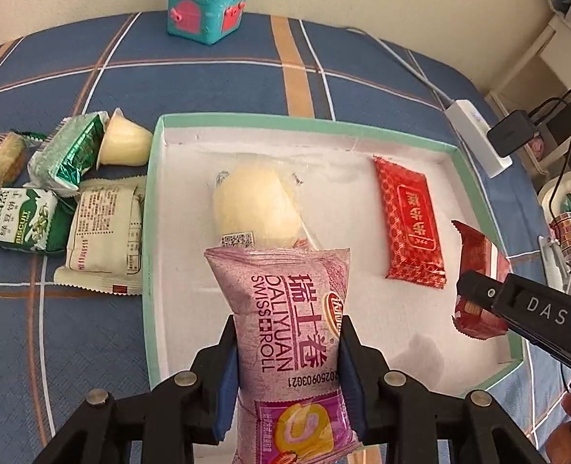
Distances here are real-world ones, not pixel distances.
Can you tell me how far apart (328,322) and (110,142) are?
178 mm

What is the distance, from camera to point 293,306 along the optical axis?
0.100 meters

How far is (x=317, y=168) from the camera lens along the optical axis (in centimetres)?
23.8

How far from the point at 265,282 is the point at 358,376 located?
0.146 feet

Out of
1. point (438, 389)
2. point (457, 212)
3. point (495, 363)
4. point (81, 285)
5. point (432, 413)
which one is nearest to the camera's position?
point (432, 413)

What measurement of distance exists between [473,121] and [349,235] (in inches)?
11.08

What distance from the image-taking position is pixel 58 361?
131 millimetres

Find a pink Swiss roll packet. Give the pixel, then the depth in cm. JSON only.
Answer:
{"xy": [292, 341], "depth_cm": 9.5}

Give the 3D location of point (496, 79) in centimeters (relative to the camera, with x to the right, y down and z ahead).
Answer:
(46.9, -35.0, 47.1)

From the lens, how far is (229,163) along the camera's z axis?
0.218 m

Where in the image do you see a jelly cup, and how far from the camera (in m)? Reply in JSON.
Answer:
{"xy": [126, 142], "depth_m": 0.179}

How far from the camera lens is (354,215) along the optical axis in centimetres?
22.8

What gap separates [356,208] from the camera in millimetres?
232

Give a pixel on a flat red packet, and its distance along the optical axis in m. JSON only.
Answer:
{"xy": [413, 231], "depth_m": 0.222}

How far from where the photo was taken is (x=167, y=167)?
0.203 meters

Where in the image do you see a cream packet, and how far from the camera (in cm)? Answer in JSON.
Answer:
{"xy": [107, 236], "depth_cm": 15.7}

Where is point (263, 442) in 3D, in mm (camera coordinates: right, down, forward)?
(-8, 74, 85)

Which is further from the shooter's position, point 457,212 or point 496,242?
point 457,212

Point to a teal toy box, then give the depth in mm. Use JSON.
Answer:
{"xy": [208, 5], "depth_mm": 235}

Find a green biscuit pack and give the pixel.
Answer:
(30, 221)

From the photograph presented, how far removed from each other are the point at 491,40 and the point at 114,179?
66.5 cm

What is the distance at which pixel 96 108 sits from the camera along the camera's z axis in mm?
209

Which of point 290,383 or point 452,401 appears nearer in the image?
point 452,401
